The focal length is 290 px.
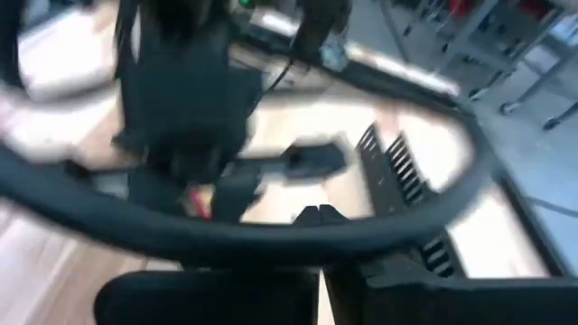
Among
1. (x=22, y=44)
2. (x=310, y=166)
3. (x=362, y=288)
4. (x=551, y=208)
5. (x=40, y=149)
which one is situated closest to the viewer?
(x=362, y=288)

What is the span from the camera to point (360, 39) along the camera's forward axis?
107.20 inches

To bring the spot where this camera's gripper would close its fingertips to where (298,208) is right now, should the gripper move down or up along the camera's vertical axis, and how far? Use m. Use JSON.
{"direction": "down", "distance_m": 0.030}

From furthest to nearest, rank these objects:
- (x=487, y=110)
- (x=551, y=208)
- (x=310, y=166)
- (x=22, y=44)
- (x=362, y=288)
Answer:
(x=487, y=110), (x=551, y=208), (x=22, y=44), (x=310, y=166), (x=362, y=288)

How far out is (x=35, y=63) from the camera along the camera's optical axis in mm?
337

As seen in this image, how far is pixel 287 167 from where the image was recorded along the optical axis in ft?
0.590

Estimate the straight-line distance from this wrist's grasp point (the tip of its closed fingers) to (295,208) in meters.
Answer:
0.216

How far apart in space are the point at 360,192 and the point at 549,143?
10.571 feet

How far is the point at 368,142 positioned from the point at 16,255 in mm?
382

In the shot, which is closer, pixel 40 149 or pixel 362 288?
pixel 362 288

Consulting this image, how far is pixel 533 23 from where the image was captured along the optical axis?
2.641 meters

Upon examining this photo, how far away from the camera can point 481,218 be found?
416 mm

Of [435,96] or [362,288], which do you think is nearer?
[362,288]

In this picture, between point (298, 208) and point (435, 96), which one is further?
point (435, 96)

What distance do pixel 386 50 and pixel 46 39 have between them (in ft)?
9.272

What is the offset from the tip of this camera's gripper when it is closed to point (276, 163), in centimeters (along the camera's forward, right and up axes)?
(7.0, -1.8, 1.9)

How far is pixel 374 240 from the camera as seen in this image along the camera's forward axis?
0.064 metres

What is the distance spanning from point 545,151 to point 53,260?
332.1 cm

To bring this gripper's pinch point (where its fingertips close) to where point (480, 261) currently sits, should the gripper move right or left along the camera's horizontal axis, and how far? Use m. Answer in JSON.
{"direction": "right", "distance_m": 0.227}

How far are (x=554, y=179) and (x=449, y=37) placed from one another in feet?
6.168

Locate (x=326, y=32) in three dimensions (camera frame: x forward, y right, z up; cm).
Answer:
(50.0, 6.3, 22.5)

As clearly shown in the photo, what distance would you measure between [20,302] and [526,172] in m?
2.784

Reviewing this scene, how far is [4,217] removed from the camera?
0.226 meters

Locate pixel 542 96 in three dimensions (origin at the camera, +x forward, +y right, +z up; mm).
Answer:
(3215, 2797, 759)

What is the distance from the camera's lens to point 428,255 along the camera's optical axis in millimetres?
286

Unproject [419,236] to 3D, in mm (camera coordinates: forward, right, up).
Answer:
(68, 30, -17)

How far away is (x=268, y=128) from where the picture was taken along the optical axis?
39.6cm
